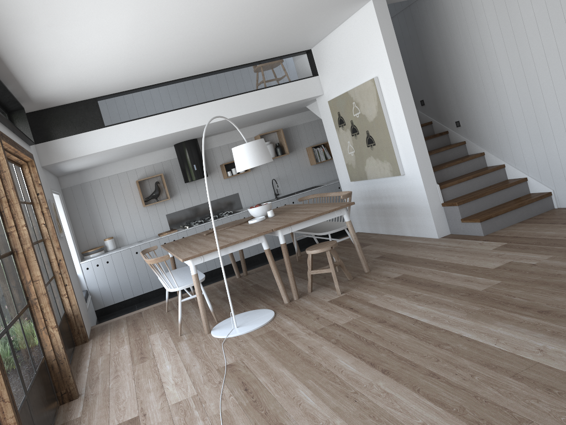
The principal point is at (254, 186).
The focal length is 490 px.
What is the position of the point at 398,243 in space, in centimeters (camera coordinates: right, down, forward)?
(177, 70, 599)

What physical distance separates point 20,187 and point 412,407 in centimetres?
429

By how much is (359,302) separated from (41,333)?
8.60 ft

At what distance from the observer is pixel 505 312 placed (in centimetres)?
319

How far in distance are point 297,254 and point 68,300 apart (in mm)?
2932

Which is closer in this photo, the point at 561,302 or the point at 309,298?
the point at 561,302

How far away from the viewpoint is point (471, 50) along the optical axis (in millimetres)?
5980

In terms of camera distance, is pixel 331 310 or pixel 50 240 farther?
pixel 50 240

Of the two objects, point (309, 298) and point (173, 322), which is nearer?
point (309, 298)

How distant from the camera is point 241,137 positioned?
8867 mm

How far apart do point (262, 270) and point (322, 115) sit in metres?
2.55

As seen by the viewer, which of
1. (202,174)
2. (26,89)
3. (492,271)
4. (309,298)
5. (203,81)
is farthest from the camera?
(202,174)

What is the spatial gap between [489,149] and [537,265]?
2.63m

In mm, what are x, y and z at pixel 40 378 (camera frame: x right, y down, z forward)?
(-1544, 1382, 3521)

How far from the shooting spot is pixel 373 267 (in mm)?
5227

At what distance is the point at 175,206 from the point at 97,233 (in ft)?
4.45

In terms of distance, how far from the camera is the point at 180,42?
5.07 meters

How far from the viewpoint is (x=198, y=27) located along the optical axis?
4.78 metres

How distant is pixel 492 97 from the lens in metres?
5.88

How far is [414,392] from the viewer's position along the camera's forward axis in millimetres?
2566

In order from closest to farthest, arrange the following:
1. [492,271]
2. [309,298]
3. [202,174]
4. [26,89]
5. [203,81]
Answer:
[492,271], [309,298], [26,89], [203,81], [202,174]

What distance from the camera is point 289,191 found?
29.8ft

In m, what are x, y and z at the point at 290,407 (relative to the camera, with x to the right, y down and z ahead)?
(0.21, 1.26, 2.79)
